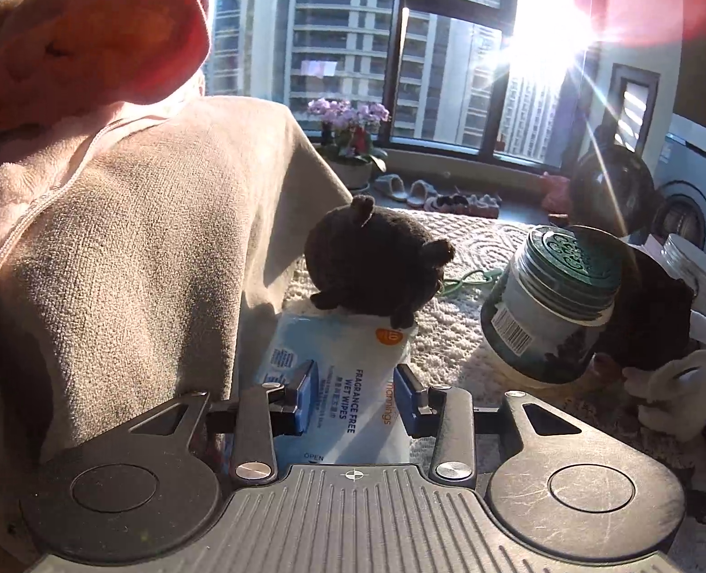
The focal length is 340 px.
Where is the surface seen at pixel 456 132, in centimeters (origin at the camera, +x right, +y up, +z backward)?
(67.8, 101.0, -199.6)

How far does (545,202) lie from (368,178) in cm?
123.1

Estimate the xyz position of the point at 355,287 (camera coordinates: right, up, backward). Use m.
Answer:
(0.001, -0.001, -0.198)

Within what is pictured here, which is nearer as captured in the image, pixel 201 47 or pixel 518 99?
pixel 201 47

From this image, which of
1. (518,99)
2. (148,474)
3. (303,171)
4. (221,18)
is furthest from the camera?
(518,99)

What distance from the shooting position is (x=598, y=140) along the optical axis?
163.0 centimetres

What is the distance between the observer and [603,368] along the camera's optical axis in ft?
0.613

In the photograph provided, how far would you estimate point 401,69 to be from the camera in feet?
5.764

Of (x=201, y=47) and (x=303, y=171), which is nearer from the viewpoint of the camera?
(x=201, y=47)

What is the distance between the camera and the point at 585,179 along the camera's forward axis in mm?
1353

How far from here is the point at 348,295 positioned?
203mm

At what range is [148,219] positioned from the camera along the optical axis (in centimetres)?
8.8

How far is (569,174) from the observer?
197.6cm

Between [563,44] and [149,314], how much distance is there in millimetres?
2658

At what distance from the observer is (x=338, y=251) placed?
0.638ft

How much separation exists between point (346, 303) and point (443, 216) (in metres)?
0.206

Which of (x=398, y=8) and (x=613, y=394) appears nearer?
(x=613, y=394)

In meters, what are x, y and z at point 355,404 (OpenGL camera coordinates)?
(0.001, -0.060, -0.166)

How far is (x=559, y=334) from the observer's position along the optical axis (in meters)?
0.154

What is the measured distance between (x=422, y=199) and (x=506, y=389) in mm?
1668

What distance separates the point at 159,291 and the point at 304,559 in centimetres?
7.9

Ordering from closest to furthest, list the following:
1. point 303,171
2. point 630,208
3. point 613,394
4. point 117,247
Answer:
point 117,247 → point 613,394 → point 303,171 → point 630,208

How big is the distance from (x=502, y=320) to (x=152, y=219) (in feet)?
0.589
